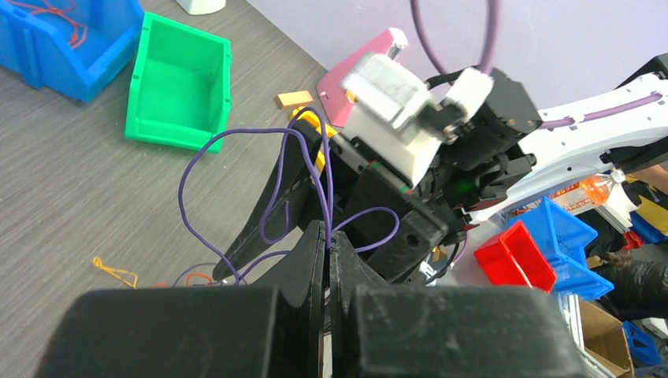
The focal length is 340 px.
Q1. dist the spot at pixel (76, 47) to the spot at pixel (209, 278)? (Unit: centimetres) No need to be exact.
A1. About 38 centimetres

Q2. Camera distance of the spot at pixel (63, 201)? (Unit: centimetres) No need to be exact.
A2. About 39 centimetres

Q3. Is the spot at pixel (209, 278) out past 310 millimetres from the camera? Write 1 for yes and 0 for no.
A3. 1

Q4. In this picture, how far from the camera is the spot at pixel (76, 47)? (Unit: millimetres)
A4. About 475 millimetres

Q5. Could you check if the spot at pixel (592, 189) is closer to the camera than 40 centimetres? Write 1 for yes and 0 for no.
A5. 0

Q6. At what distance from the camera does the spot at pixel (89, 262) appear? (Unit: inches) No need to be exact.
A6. About 15 inches

